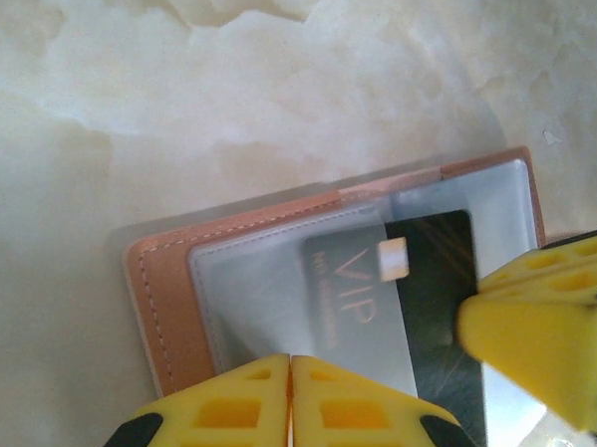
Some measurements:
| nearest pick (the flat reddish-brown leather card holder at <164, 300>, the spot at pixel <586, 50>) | the flat reddish-brown leather card holder at <164, 300> |
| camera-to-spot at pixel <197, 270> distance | 89 mm |
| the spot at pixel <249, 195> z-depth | 100 mm |
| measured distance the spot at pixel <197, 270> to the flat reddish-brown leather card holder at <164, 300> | 10 mm |
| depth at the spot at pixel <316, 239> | 102 mm |
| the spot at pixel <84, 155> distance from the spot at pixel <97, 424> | 56 mm |
